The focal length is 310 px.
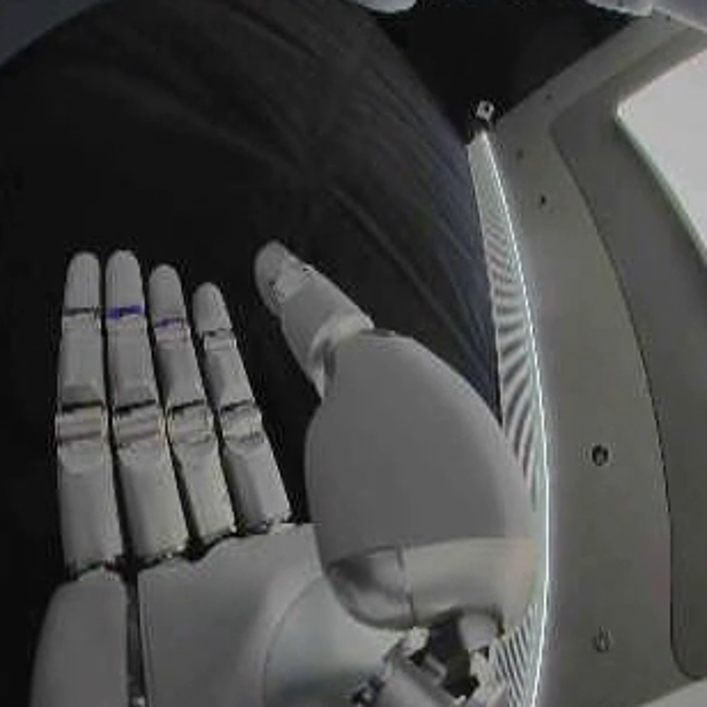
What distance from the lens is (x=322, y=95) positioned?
3.516 feet

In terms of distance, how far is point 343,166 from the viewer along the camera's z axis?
1.04 meters

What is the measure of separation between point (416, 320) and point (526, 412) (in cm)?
74.0

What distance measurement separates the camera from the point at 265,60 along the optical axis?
89.5cm

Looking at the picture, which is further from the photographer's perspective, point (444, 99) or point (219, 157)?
point (444, 99)

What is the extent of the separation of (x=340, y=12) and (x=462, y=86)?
1.13m

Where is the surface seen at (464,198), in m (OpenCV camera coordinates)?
(0.747, -0.795, 1.892)

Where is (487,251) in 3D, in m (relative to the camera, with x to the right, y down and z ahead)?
(0.877, -0.515, 1.891)

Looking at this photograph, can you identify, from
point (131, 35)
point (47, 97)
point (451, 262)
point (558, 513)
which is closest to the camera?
point (47, 97)

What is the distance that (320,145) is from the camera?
3.219 feet

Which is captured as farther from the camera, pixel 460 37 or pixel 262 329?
pixel 460 37

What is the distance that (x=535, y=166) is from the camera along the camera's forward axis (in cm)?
176.6

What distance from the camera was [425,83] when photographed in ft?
6.78

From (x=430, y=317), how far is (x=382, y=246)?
30.0 centimetres

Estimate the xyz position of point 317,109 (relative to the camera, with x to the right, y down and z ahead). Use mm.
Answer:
(-108, -738, 1028)

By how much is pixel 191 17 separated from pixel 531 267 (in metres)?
1.88

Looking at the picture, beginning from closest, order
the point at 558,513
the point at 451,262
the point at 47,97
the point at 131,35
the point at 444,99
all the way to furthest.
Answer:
the point at 47,97, the point at 131,35, the point at 558,513, the point at 451,262, the point at 444,99

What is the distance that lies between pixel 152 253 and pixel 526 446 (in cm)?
154.9

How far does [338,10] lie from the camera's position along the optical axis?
1.43 m

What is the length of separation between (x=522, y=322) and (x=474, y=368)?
443mm

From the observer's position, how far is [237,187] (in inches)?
28.15

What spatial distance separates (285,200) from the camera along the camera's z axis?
818 millimetres

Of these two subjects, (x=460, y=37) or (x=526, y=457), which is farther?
(x=460, y=37)
